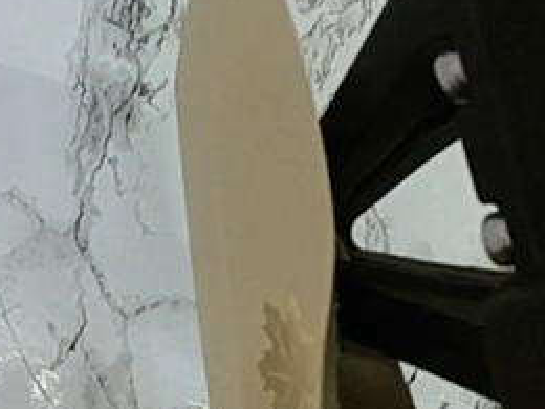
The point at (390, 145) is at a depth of 11.2cm.
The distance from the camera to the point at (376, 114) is 10.2cm.
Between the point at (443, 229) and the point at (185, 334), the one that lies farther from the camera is the point at (443, 229).
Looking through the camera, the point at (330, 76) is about 32.1cm away.
